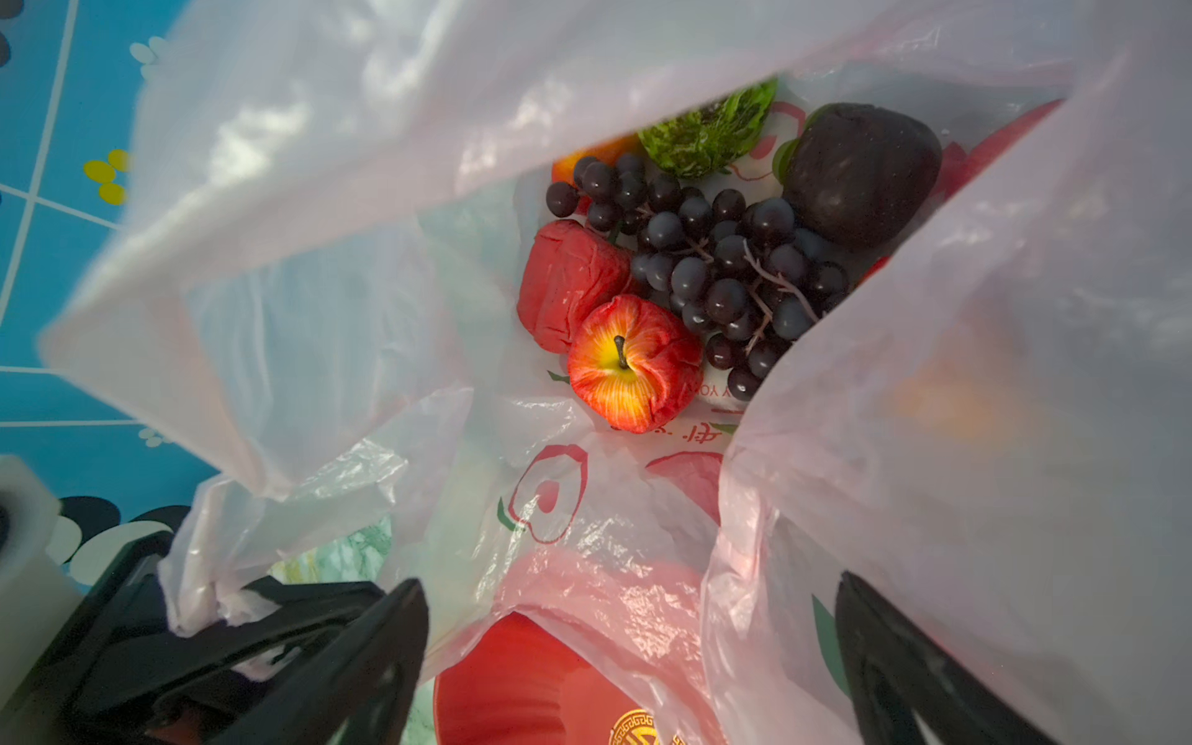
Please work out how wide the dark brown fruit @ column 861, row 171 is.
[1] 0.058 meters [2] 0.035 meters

[1] 0.058 meters

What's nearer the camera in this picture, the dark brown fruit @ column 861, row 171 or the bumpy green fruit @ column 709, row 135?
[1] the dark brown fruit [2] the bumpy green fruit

[1] the dark brown fruit

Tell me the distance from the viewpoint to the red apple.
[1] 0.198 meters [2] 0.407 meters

[1] 0.198 meters

